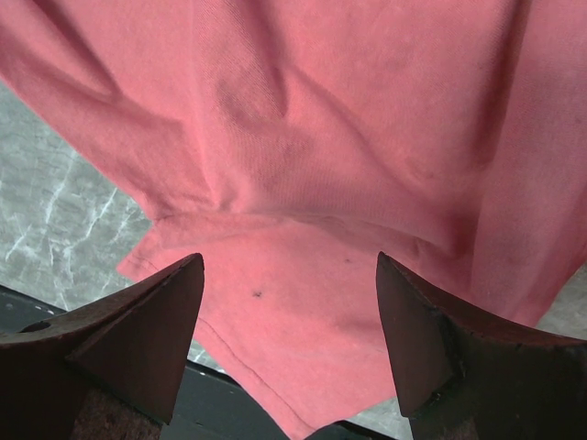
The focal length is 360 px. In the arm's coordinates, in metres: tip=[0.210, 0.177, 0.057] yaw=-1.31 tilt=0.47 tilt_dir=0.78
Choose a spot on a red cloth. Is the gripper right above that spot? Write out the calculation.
Red cloth: at (292, 139)
Spot straight below the gripper: (313, 214)
Error right in the picture ≈ -0.007 m
Error up in the picture ≈ 0.042 m
Picture right, in the arm's axes = (cos(yaw), sin(yaw)) = (cos(-1.31), sin(-1.31)) = (0.258, -0.966)
Picture up, in the arm's axes = (-sin(yaw), cos(yaw)) = (0.966, 0.258)
Move = error right × picture right + error up × picture up = -0.007 × (0.258, -0.966) + 0.042 × (0.966, 0.258) = (0.039, 0.018) m
New position = tip + move = (0.210, 0.177) + (0.039, 0.018) = (0.249, 0.195) m
Distance to move = √(0.039² + 0.018²) = 0.043 m
Lined up (within 0.02 m)? 0.043 ≥ 0.02, so no
